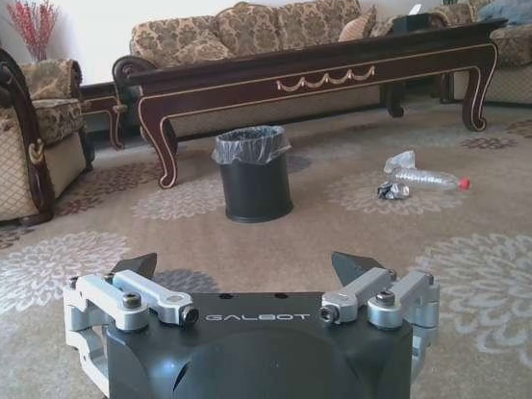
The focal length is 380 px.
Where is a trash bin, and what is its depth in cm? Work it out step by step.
Pixel: (248, 154)
Opposite edges: (222, 178), (287, 170)
Apparent span = sqrt((287 - 222)**2 + (178 - 170)**2) = 65 px
Actual span ~ 20.2 cm
Distance = focal length * actual span / apparent span = 380 * 20.2 / 65 = 118.1 cm
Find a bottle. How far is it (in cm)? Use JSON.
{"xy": [411, 177], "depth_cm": 125.6}
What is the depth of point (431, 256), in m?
0.837
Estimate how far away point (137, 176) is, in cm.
197.5
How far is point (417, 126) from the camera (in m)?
2.148
